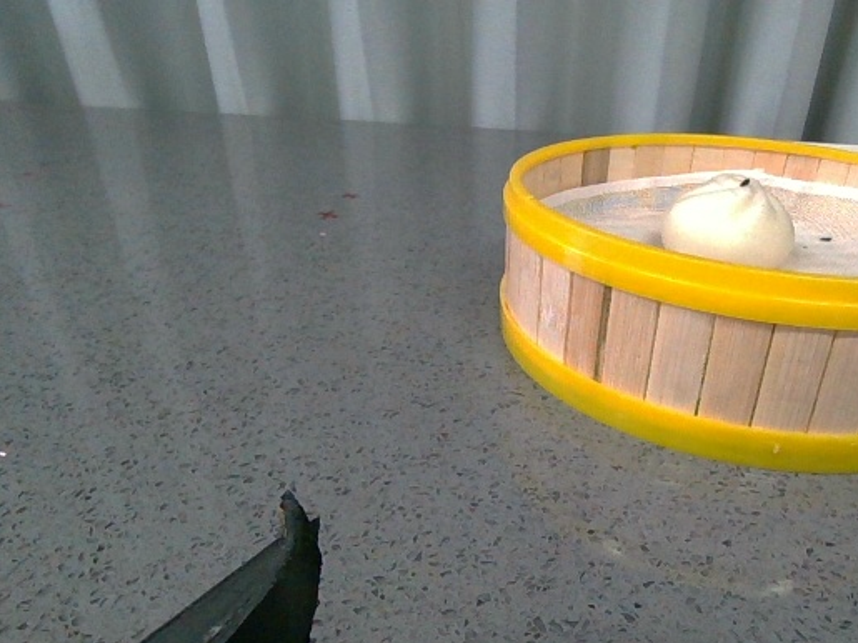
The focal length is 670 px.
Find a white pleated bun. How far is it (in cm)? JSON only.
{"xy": [728, 219], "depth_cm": 28.0}
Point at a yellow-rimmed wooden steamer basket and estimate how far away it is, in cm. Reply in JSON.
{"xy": [782, 377], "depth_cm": 20.5}
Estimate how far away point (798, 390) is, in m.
0.206
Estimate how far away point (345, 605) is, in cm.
16.8
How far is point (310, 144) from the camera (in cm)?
62.7
